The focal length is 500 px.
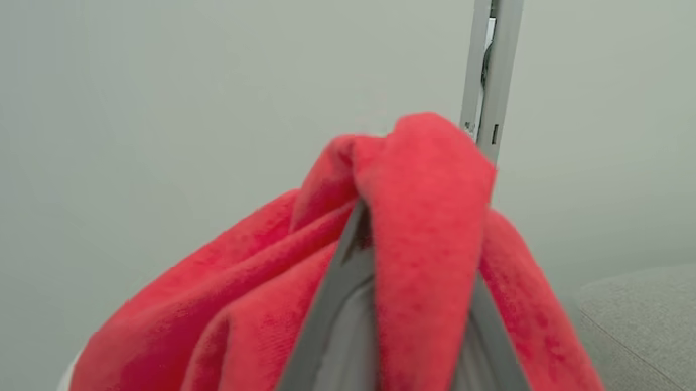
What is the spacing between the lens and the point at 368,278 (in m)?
0.076

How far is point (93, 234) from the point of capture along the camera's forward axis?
644 mm

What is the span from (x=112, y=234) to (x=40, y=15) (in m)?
0.269

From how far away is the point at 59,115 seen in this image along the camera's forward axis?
0.585 meters

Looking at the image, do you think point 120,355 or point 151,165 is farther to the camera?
point 151,165

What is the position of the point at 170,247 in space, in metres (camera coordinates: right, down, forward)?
(-0.233, 0.068, 0.682)

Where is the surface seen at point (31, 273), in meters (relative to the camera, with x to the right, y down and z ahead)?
(-0.386, 0.095, 0.636)

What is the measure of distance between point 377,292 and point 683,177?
1.152m

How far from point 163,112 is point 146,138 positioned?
0.039 meters

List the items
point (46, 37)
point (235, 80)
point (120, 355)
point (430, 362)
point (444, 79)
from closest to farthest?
point (430, 362)
point (120, 355)
point (46, 37)
point (235, 80)
point (444, 79)

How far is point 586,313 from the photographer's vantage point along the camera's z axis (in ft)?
1.924

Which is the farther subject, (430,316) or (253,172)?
(253,172)

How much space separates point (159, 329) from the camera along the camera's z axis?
0.367 feet

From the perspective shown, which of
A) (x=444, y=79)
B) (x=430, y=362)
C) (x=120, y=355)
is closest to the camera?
(x=430, y=362)

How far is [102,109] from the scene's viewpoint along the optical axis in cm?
59.7

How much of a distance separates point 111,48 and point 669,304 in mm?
717

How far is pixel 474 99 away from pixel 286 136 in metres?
0.306

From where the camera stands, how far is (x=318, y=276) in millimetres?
87

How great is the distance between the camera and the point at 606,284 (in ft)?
2.052

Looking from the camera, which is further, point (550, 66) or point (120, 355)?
point (550, 66)

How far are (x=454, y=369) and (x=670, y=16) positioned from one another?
101.7 cm

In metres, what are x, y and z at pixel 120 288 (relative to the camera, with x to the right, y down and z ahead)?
(-0.296, 0.121, 0.678)

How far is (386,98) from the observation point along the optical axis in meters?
0.712
